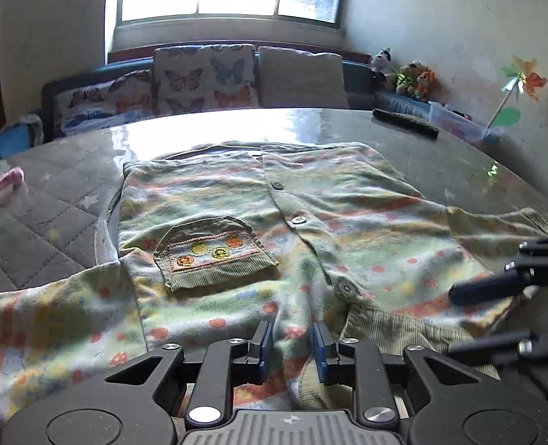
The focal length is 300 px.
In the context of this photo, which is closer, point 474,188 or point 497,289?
point 497,289

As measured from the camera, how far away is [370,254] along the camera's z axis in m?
0.23

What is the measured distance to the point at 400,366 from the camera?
0.271 feet

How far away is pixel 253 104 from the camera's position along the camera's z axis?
1.72 m

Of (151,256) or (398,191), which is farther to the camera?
(398,191)

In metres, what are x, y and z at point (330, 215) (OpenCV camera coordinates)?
(0.053, -0.007, 0.280)

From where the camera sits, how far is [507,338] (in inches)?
4.24

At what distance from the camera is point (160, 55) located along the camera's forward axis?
4.726 feet

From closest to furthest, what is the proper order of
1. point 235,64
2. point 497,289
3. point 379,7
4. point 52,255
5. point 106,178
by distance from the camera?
point 497,289, point 52,255, point 106,178, point 235,64, point 379,7

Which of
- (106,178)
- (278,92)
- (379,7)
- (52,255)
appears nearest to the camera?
(52,255)

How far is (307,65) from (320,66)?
91mm

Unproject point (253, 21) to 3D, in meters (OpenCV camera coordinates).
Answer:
(-0.202, -1.752, 2.161)

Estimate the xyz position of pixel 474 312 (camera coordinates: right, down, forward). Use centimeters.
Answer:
(14.8, 6.3, 17.7)

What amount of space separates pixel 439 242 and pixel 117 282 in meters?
0.27

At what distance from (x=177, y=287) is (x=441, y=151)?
1.775ft

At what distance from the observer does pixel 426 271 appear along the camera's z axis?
0.21 meters

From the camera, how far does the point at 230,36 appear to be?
216.5 centimetres

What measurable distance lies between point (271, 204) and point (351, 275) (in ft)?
0.39

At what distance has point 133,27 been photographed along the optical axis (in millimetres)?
1809

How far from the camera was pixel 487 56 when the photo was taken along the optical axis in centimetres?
127.1

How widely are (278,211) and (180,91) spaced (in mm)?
1558

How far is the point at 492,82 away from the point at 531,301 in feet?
5.92

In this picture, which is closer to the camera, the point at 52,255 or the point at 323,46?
the point at 52,255
